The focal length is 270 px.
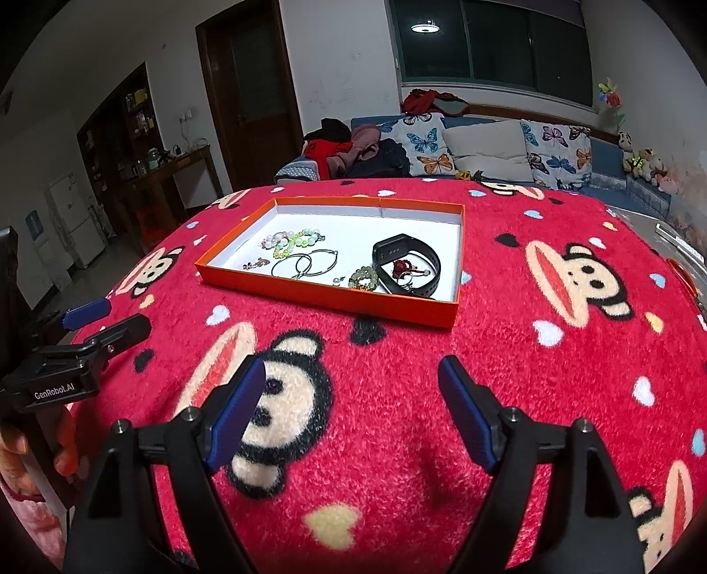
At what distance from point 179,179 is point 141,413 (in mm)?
3109

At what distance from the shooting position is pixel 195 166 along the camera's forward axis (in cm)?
223.9

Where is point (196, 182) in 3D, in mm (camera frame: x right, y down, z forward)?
(-1675, -1122, 2375)

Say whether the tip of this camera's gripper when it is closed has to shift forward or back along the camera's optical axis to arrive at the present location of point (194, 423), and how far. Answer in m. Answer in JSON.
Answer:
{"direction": "back", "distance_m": 0.064}

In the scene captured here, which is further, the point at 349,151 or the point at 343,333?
the point at 349,151

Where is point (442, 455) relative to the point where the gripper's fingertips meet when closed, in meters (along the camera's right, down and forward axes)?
(0.051, 0.064, 0.004)

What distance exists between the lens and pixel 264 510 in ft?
0.38

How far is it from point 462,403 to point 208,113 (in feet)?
9.24

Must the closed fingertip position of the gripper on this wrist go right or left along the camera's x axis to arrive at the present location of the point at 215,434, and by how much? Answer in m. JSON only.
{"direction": "left", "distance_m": 0.042}

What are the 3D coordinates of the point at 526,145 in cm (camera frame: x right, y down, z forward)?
(112.9, -93.8, 132.9)

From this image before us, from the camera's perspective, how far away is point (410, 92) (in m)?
1.73

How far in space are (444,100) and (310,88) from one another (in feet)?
3.32

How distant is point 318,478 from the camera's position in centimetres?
13.2

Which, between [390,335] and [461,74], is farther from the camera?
[461,74]

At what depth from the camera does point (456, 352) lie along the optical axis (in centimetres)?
19.7

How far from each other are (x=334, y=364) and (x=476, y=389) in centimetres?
13.0

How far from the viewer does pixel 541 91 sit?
159.3 centimetres

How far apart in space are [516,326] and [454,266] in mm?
95

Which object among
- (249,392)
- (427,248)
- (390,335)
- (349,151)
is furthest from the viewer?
(349,151)

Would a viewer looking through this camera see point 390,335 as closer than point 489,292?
Yes

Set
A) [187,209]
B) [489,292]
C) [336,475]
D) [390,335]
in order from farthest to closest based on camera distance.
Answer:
[187,209] > [489,292] > [390,335] > [336,475]

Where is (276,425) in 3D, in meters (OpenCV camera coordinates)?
(-0.053, 0.094, 0.163)

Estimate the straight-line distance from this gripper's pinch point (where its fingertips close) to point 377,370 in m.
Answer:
0.07

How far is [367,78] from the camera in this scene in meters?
1.54

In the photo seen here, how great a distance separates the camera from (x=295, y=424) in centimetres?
16.3

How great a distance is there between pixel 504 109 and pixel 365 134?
1217mm

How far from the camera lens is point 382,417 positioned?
161 millimetres
